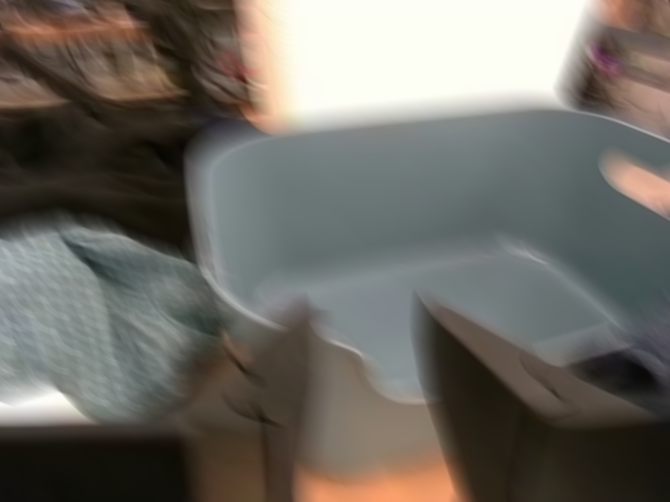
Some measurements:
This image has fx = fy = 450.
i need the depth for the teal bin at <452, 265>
Roughly 36.7 cm.
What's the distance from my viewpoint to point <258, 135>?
Approximately 28.5 cm.
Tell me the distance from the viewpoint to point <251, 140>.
It's 28.3 cm away.
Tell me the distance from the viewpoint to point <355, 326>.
Maybe 31.2 cm.
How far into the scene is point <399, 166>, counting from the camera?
Depth: 32.7 cm.
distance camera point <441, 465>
The depth is 23.5 cm.
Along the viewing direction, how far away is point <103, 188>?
About 29.8 cm from the camera.
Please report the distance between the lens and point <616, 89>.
Somewhere near 343.9 cm.
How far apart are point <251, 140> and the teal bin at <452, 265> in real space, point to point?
The distance is about 18.7 cm.
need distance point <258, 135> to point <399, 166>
About 10.4 cm apart.
